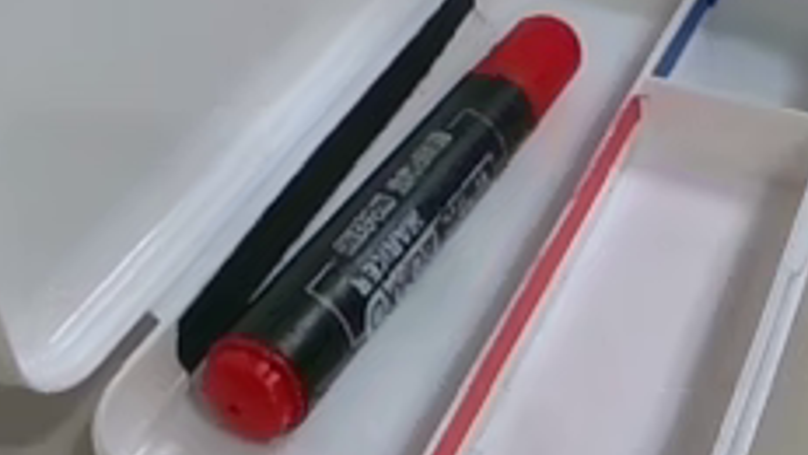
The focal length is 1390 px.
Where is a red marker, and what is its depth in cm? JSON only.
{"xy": [404, 218], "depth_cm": 23.1}
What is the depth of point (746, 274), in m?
0.24
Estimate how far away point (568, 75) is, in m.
0.28
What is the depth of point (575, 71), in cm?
28.4
